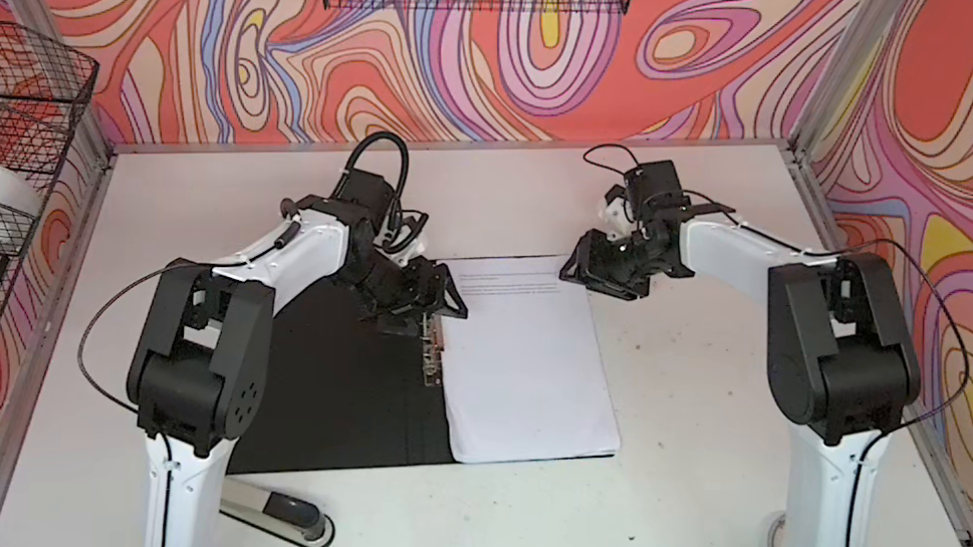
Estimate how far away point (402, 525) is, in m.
0.847
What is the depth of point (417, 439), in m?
0.909
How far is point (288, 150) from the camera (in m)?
1.275
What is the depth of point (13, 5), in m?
1.020
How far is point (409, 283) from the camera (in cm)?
88.8
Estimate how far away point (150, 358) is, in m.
0.577
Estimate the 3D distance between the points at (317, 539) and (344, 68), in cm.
68.4
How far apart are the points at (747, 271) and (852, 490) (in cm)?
19.7
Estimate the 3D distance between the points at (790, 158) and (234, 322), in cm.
105.6
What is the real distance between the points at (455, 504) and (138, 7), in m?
0.816
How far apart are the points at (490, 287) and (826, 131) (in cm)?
64.8
